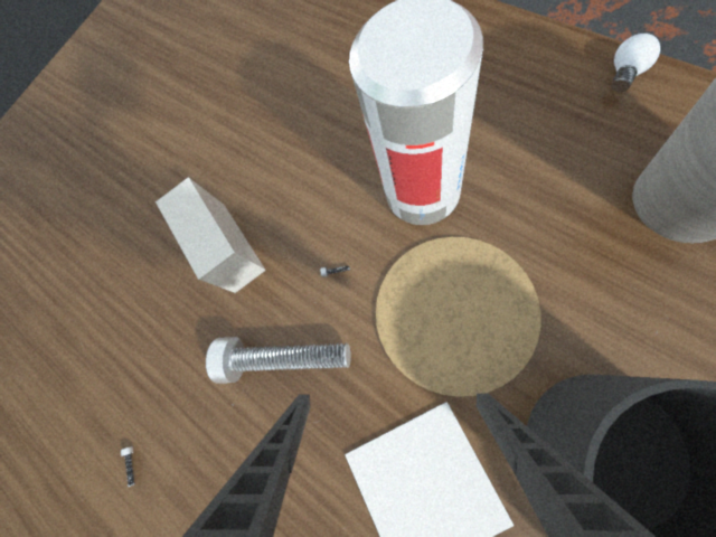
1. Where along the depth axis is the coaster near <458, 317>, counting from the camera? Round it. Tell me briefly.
From the viewpoint of this photo, the coaster near <458, 317> is 9in away.
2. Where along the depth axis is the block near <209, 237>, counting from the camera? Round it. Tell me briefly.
From the viewpoint of this photo, the block near <209, 237> is 10in away.
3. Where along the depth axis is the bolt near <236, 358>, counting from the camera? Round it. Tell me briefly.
From the viewpoint of this photo, the bolt near <236, 358> is 10in away.
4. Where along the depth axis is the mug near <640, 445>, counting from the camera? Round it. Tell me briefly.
From the viewpoint of this photo, the mug near <640, 445> is 8in away.
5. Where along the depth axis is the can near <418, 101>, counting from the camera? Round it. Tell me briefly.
From the viewpoint of this photo, the can near <418, 101> is 5in away.
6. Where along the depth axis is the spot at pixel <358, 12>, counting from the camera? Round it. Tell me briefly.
From the viewpoint of this photo, the spot at pixel <358, 12> is 13in away.
